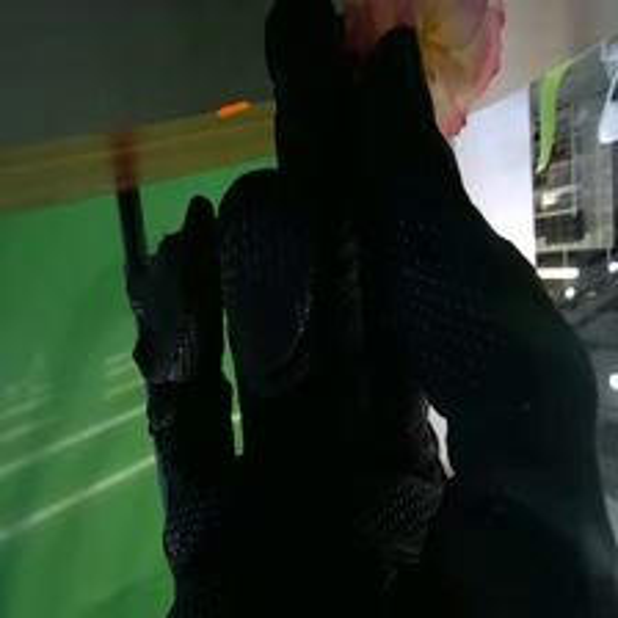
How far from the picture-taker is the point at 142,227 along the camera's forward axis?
32.8cm

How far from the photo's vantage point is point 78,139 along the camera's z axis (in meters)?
0.190

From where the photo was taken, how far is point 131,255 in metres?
0.323
